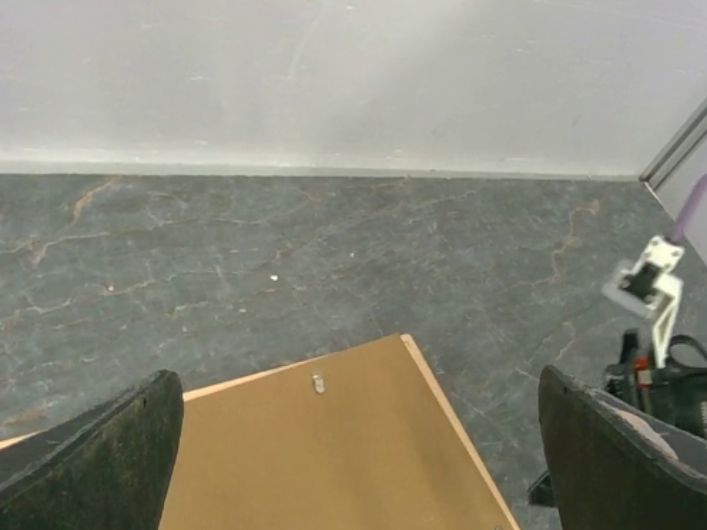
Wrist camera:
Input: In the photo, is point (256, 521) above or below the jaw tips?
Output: Below.
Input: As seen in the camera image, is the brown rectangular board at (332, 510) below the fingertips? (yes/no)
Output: Yes.
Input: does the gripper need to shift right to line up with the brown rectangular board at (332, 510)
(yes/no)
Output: No.
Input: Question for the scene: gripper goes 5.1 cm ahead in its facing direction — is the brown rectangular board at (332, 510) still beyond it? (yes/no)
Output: Yes.
